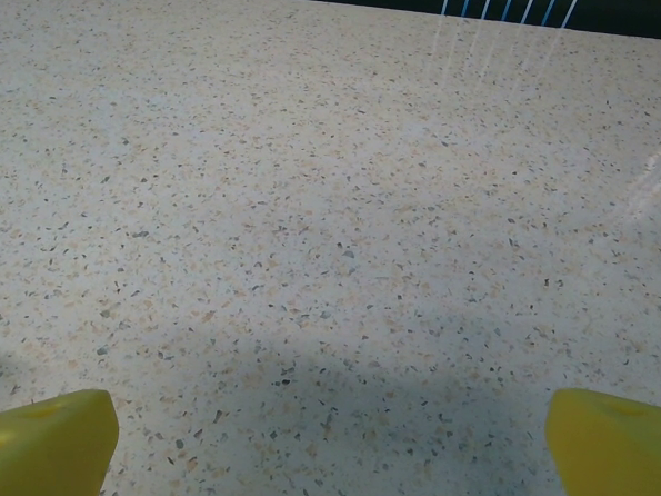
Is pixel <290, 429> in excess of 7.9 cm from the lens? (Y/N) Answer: Y
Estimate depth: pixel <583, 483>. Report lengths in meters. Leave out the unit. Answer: 0.083
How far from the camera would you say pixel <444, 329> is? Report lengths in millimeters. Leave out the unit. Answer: 188
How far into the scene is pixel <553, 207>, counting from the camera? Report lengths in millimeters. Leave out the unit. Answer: 240
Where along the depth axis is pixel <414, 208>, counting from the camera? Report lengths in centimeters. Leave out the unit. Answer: 23.3
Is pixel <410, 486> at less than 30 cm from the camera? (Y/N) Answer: Y
